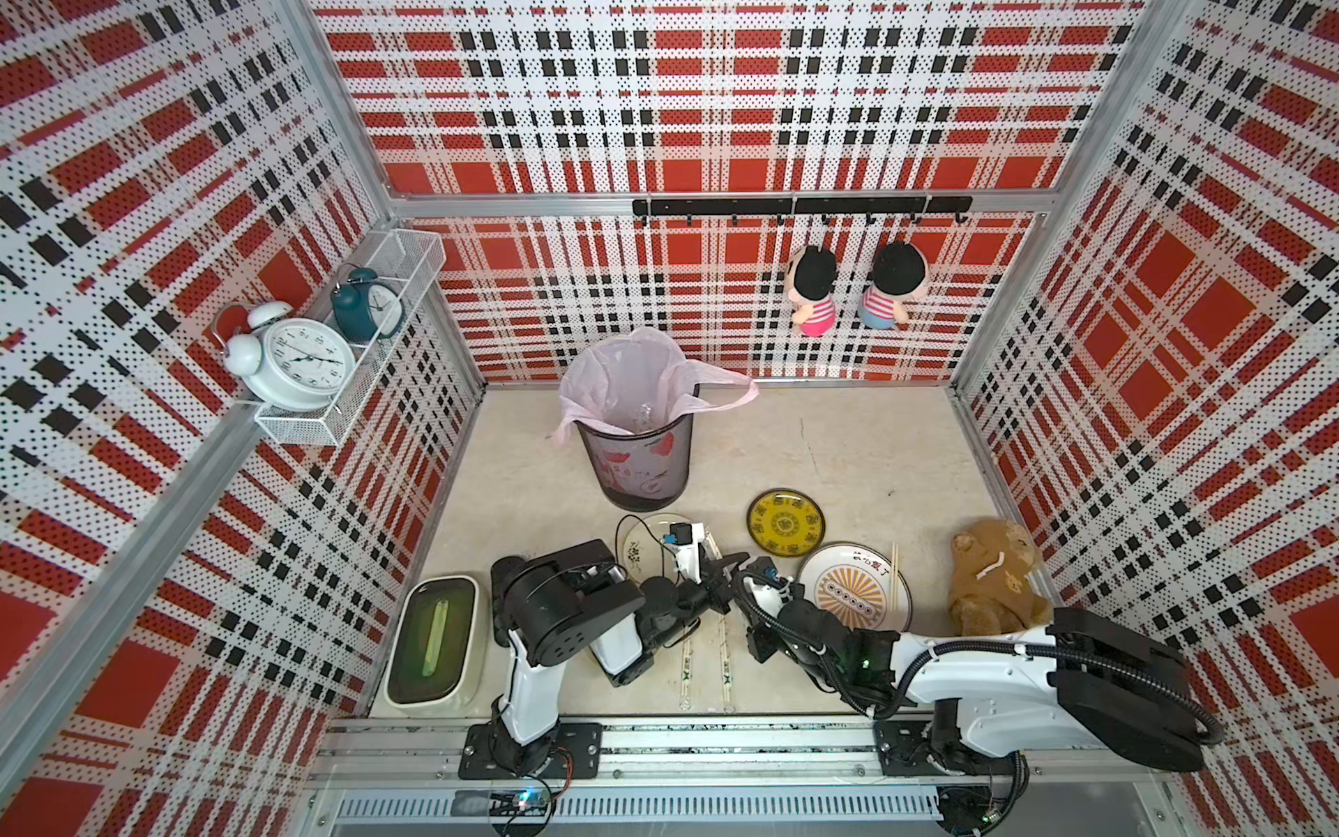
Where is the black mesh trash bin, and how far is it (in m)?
(639, 471), 0.891 m
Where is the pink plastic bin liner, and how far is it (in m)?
(641, 381), 0.987 m
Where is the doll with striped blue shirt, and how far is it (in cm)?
(900, 275), 93.9 cm
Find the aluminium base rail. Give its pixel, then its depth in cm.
(651, 771), 74.6 cm
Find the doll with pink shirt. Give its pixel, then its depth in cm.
(812, 273), 96.2 cm
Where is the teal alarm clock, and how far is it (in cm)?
(366, 310), 72.2 cm
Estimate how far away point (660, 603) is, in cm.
69.1
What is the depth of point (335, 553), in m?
0.797
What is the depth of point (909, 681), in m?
0.563
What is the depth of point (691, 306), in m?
1.135
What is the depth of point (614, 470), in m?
0.893
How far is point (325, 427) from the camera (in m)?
0.627
